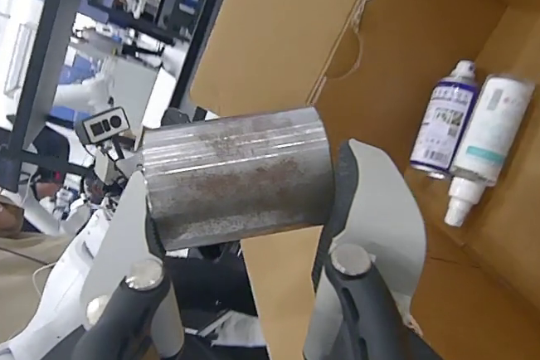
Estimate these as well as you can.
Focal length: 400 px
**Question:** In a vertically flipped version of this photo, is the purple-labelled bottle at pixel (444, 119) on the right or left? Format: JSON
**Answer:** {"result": "right"}

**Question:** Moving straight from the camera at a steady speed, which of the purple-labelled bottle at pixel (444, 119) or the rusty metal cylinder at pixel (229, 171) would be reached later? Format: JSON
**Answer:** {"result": "the purple-labelled bottle"}

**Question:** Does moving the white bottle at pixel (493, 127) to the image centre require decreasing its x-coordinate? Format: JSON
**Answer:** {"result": "yes"}

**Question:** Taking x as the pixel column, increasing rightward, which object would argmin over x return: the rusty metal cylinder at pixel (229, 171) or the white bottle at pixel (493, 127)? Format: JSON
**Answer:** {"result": "the rusty metal cylinder"}

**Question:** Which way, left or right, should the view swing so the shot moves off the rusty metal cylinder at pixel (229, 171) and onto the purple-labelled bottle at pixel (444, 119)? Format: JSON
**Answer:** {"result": "right"}

